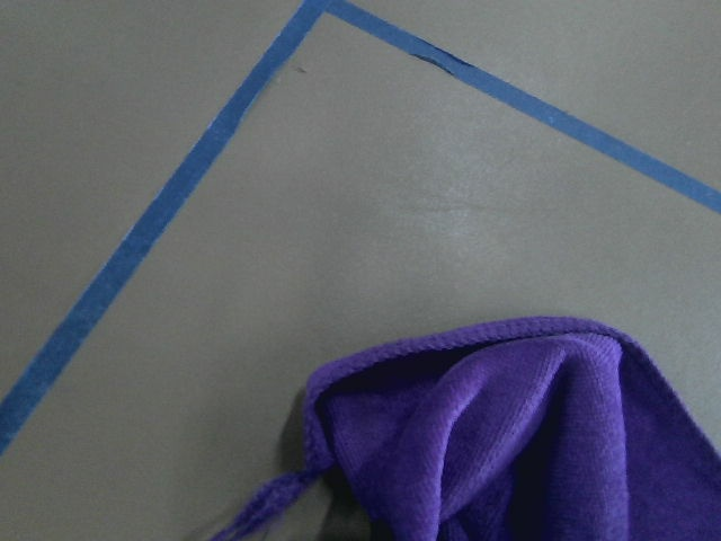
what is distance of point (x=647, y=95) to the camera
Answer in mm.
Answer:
236 millimeters
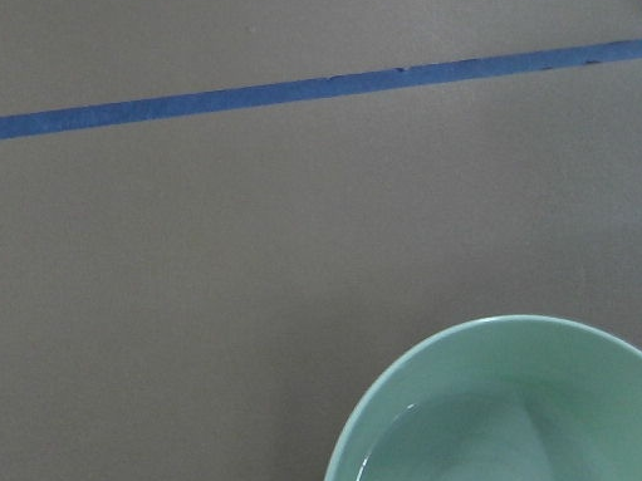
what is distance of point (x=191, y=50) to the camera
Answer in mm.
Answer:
236 millimeters
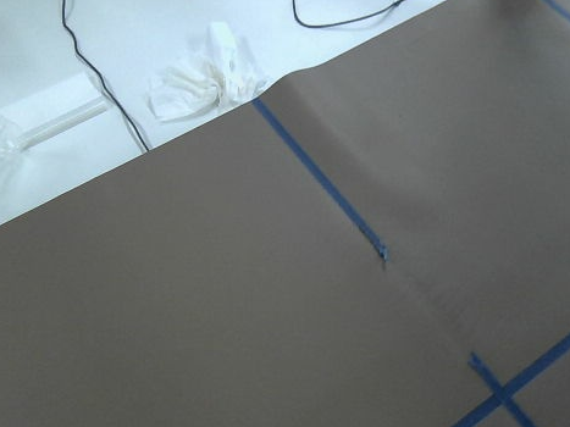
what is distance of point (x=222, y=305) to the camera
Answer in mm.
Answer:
516 millimeters
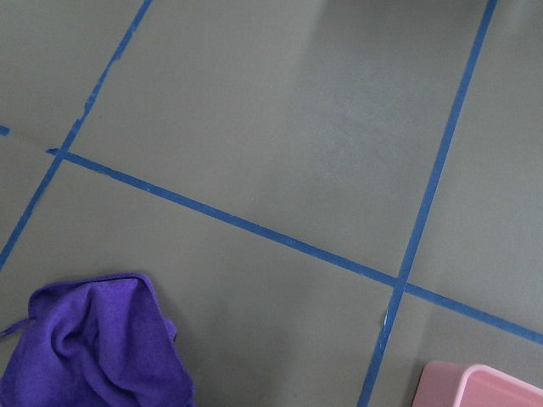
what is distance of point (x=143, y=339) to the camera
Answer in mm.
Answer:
382 millimeters
